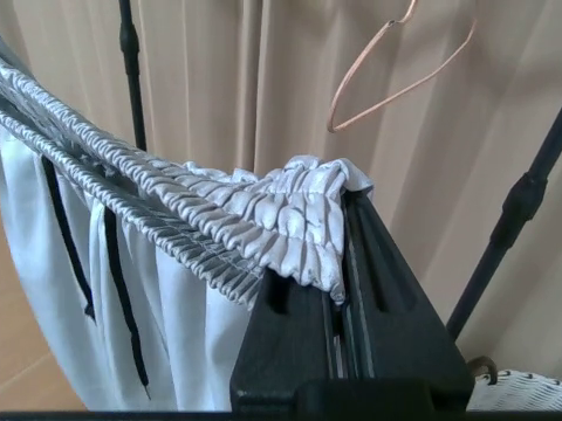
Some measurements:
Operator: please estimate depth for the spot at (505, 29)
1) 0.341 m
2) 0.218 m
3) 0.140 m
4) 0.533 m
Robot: 4) 0.533 m
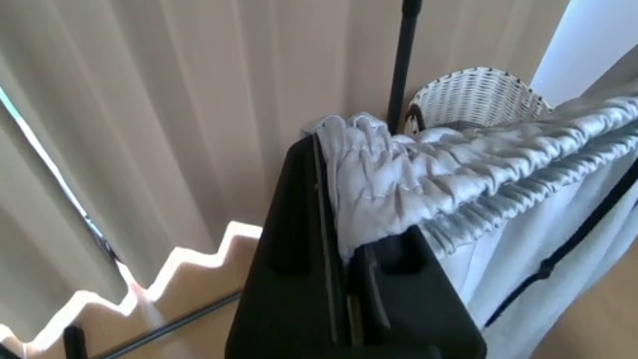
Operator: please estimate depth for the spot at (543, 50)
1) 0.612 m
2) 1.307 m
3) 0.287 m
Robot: 2) 1.307 m
